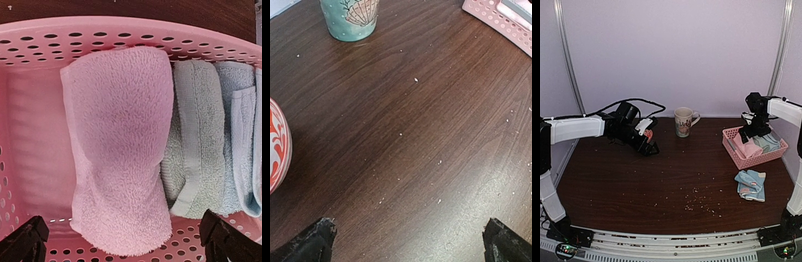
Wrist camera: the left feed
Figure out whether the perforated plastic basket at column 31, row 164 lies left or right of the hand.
Left.
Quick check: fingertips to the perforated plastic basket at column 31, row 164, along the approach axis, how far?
Approximately 7.7cm.
